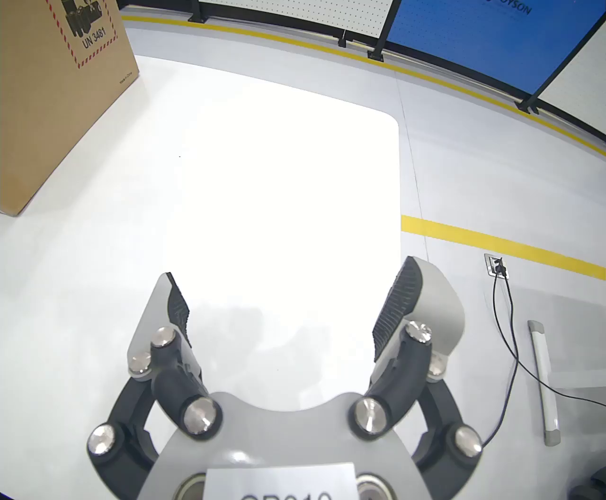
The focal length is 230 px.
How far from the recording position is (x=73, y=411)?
178 mm

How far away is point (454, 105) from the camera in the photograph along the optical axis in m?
1.70

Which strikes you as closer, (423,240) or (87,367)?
(87,367)

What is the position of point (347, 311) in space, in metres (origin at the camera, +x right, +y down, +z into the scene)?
(0.054, 0.057, 0.238)

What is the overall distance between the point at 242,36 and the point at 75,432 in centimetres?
240.6

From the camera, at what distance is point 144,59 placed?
1.231 ft

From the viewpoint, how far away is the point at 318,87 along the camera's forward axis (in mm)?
1514

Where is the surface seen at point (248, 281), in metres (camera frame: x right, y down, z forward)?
(-0.048, 0.026, 0.241)

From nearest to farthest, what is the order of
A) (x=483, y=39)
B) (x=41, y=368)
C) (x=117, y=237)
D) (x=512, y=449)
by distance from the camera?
(x=41, y=368) < (x=117, y=237) < (x=512, y=449) < (x=483, y=39)

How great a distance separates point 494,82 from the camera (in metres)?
1.82

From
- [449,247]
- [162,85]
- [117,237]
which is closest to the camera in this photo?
[117,237]

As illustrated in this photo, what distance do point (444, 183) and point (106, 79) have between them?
1.56m

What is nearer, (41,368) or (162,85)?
(41,368)

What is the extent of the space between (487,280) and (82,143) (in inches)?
59.47

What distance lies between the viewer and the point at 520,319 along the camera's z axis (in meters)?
1.04

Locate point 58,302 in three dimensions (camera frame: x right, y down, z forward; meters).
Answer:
(-0.224, 0.042, 0.211)

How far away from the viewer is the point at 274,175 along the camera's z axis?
0.31 meters

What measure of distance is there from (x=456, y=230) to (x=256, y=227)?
1.32m

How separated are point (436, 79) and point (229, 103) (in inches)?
92.79

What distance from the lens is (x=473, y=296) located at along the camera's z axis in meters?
1.04

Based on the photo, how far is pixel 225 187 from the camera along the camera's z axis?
0.945ft

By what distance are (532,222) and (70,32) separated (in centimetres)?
204.0

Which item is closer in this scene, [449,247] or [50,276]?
[50,276]
